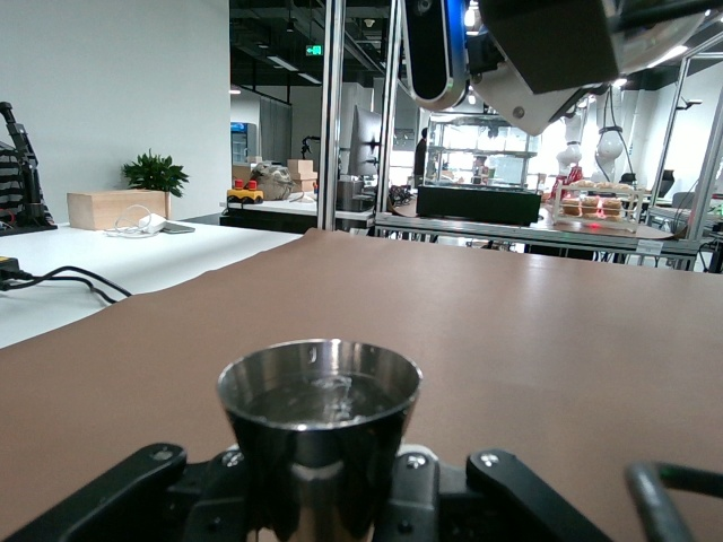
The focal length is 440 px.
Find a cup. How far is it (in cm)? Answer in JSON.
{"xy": [318, 409], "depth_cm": 16.6}
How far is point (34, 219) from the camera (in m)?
1.108
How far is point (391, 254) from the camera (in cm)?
101.4
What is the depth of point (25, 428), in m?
0.318
